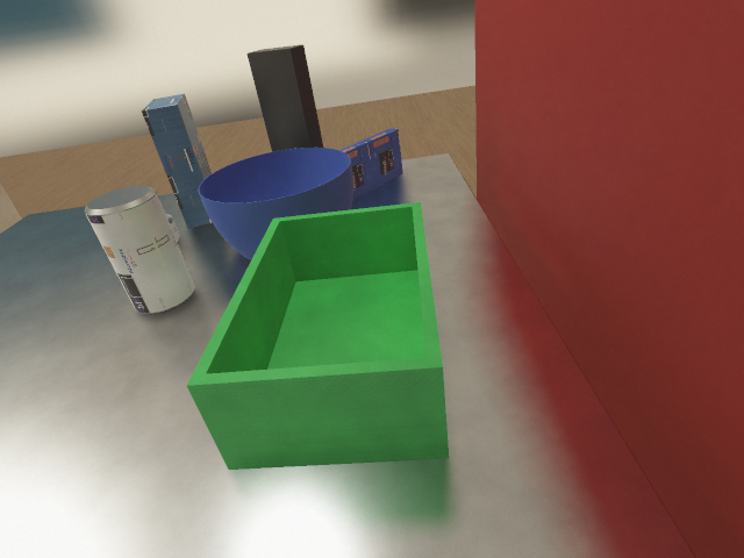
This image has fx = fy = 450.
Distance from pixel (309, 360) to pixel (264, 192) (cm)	34.9
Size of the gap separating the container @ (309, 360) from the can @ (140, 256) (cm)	11.0
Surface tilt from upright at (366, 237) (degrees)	0
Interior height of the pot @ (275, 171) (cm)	8.5
